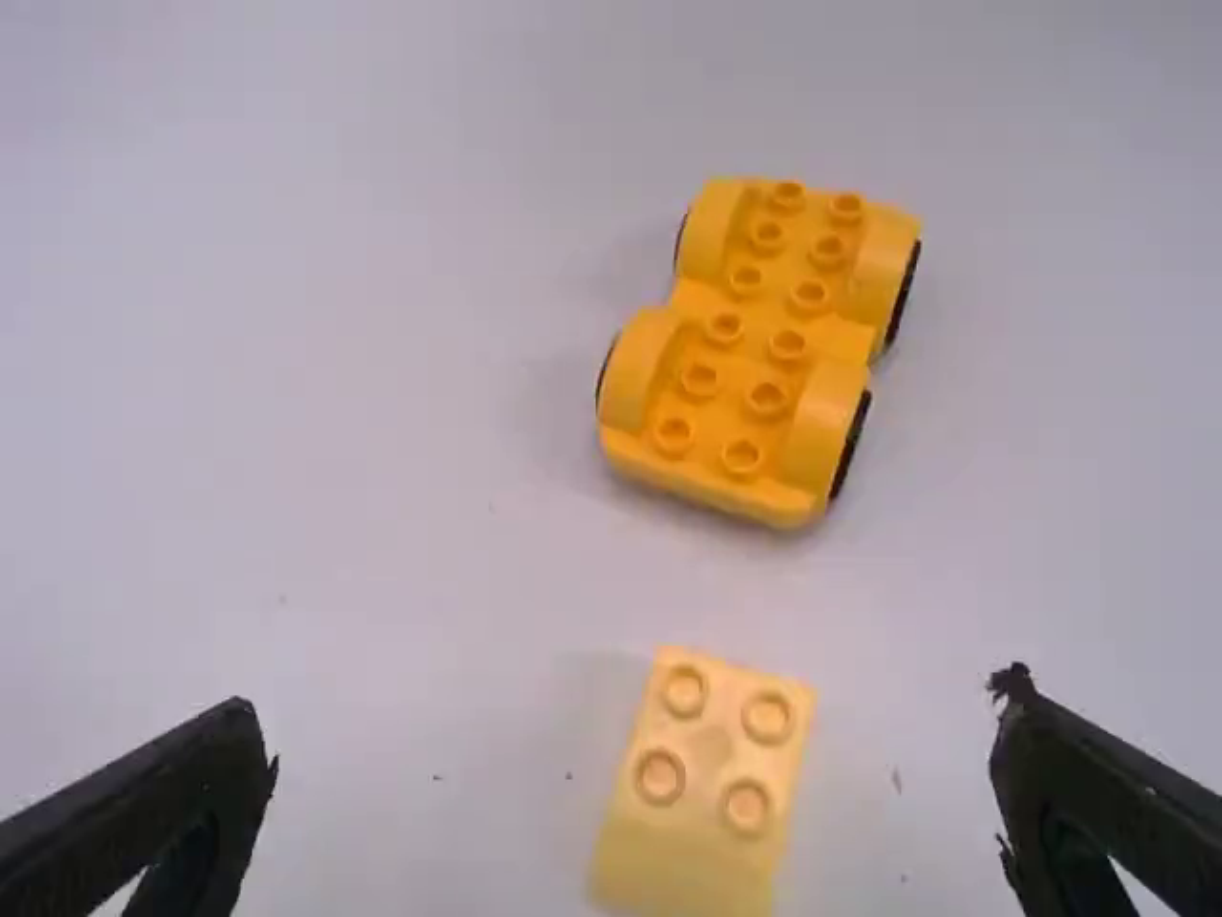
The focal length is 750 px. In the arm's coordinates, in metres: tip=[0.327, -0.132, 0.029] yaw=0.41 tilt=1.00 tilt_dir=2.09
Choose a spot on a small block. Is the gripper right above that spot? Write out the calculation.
Small block: at (711, 788)
Where the gripper would land: (672, 780)
Offset right in the image ~ 0.006 m
Offset up in the image ~ -0.001 m
Image right, in the arm's axes = (cos(yaw), sin(yaw)) = (cos(0.41), sin(0.41)) = (0.917, 0.399)
Image up, in the arm's axes = (-sin(yaw), cos(yaw)) = (-0.399, 0.917)
Move = offset right * image right + offset up * image up = 0.006 * (0.917, 0.399) + (-0.001) * (-0.399, 0.917) = (0.006, 0.001) m
New position = tip + move = (0.327, -0.132) + (0.006, 0.001) = (0.333, -0.131) m
Length of the move = sqrt(0.006**2 + 0.001**2) = 0.006 m
Lined up (within 0.02 m)? 0.006 < 0.02, so yes
